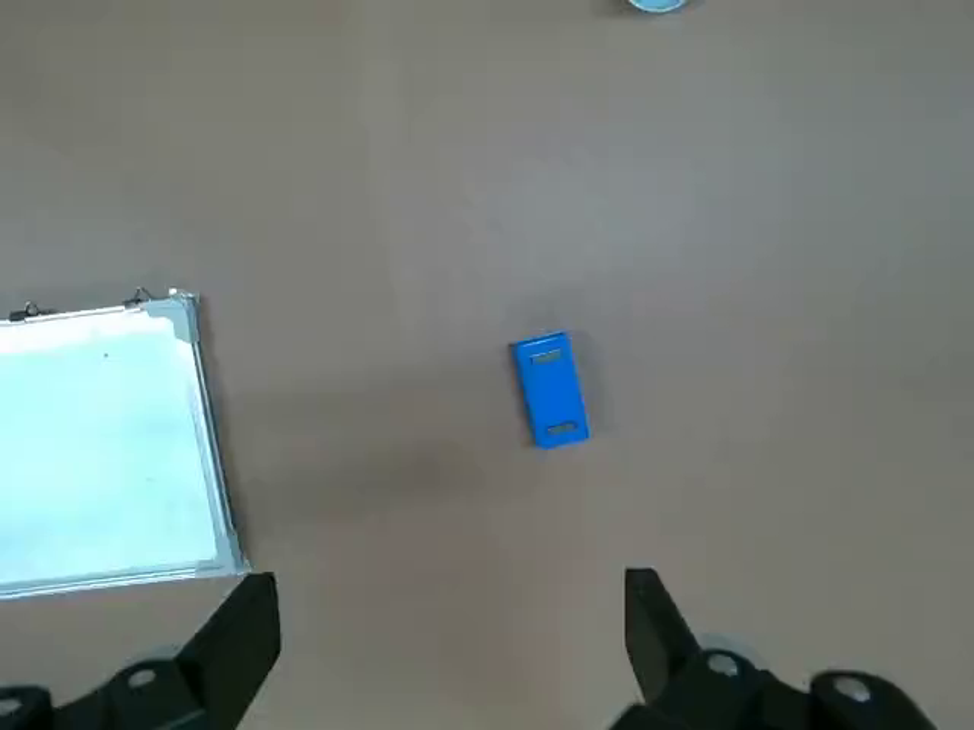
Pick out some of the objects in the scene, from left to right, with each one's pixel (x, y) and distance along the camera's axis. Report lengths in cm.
1. white board: [111, 470]; 61.4 cm
2. blue rectangular block: [545, 367]; 56.9 cm

